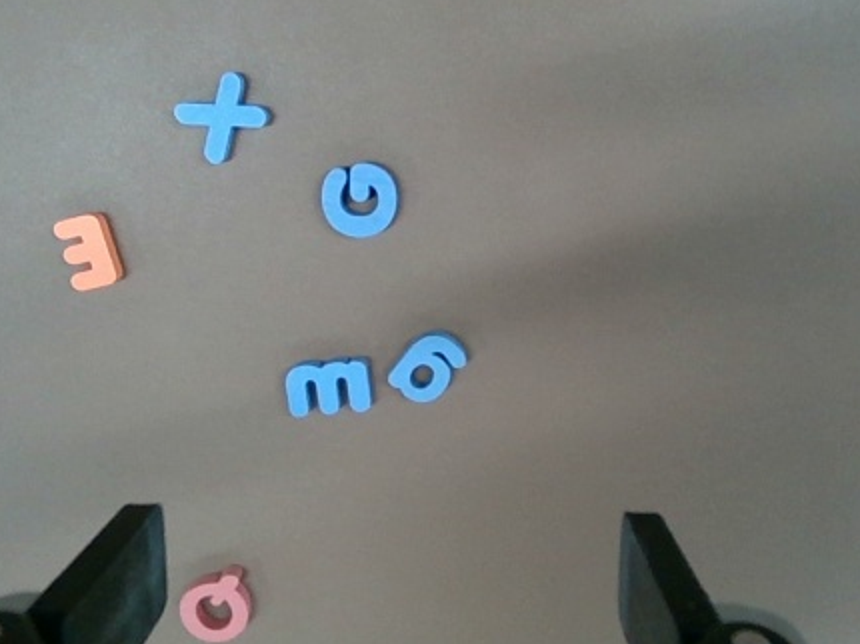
In the gripper frame, where vertically is the pink letter at (x=215, y=605) compared with the gripper's line of pointing? [centimetres] Format: JSON Positive means up. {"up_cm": -12.1}
How far past the fingertips, in the pointing direction, is the orange letter at (x=91, y=253)? [centimetres] Format: JSON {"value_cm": 17.3}
How far is the orange letter at (x=91, y=253) laterally from where the fingertips are? [centimetres] Format: JSON Use signs: + is right. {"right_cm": -14.1}
How much do the fingers need to go left or right to get in line with the pink letter at (x=215, y=605)? [centimetres] Format: JSON Use signs: + is right. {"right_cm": -9.8}
How far does the hand have to reach forward to get level with the pink letter at (x=215, y=605)? [centimetres] Format: JSON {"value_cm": 19.3}
How far should the fingers shift up or down, in the wrist frame, to be in line with the orange letter at (x=91, y=253)? [centimetres] Format: JSON Count up as positive. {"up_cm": 4.9}
